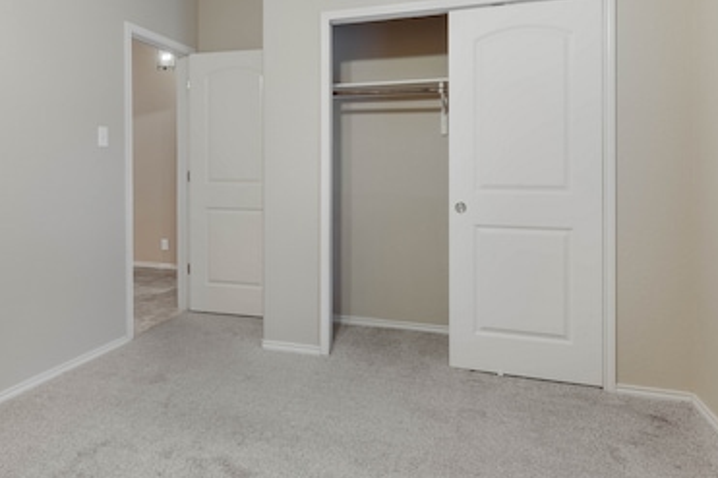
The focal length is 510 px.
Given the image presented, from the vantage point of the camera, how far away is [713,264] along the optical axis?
2.52 m

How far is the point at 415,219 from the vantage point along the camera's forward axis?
373cm

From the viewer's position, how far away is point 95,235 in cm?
295

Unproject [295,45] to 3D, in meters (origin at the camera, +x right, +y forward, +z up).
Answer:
(-0.41, 3.04, 1.22)

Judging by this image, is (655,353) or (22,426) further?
(655,353)

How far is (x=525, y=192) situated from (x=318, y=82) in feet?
4.43

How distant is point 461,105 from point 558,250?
3.09 ft

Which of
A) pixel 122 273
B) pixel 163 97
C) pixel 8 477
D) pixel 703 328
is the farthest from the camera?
pixel 163 97

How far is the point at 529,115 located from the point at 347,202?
1460 millimetres

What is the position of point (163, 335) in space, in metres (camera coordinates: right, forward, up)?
(-1.38, 3.46, -0.67)

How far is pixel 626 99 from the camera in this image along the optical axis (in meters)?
2.69

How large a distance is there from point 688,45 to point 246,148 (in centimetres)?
273

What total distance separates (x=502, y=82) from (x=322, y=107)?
103 cm

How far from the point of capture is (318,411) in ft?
8.16

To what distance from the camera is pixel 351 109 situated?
370cm

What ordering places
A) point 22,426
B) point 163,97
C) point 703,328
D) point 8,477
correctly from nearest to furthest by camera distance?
point 8,477 → point 22,426 → point 703,328 → point 163,97

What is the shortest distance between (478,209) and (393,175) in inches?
36.1

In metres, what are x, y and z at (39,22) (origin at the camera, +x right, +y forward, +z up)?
(-1.72, 2.43, 1.17)

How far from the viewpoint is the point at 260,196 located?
3850 mm

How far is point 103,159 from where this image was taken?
2970 mm

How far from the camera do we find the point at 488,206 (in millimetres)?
2940

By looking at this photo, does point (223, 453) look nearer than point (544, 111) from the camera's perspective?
Yes

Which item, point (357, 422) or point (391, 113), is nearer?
point (357, 422)
